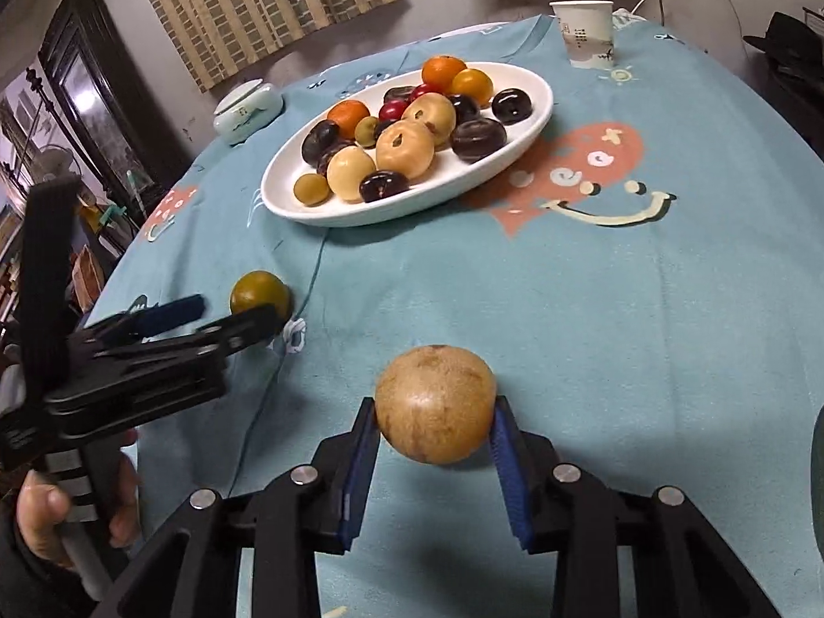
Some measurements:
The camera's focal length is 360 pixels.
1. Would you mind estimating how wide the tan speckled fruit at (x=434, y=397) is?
3.8 centimeters.
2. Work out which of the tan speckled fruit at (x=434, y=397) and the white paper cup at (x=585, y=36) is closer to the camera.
The tan speckled fruit.
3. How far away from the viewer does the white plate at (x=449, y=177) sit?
18.5 centimeters.
